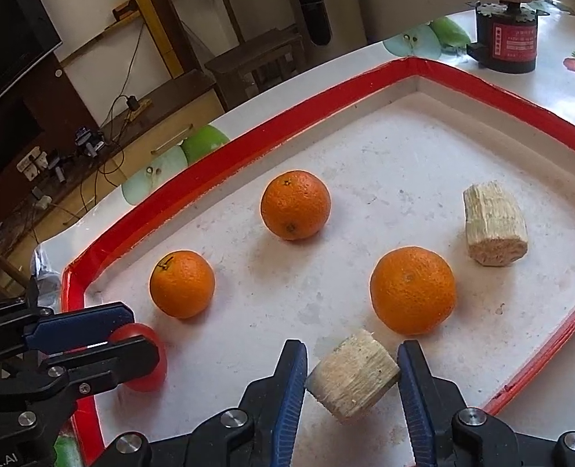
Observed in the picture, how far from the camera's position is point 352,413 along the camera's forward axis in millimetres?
103

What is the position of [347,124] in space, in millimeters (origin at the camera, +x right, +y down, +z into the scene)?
(42, -81, 253)

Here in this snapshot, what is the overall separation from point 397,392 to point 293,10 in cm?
208.7

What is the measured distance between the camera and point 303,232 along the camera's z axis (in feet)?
0.591

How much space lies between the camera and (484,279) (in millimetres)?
143

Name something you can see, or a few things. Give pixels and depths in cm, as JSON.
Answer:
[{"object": "cane chunk", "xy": [353, 383], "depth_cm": 10.5}]

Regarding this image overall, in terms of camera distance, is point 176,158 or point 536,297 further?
point 176,158

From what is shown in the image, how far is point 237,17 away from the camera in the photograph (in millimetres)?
1734

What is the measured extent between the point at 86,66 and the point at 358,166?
1.994 metres

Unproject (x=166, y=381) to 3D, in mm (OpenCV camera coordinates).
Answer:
(-65, 74, 166)

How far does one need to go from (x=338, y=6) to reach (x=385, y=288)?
1.921 metres

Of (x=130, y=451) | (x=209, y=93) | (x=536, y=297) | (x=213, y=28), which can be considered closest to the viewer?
(x=130, y=451)

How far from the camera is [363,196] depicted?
199 millimetres

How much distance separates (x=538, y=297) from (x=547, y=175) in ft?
0.277

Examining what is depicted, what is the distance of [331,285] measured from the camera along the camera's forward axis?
17.0cm

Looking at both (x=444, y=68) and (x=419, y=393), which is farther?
(x=444, y=68)

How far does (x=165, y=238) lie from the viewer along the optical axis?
23.6cm

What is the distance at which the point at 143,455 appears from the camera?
0.213 feet
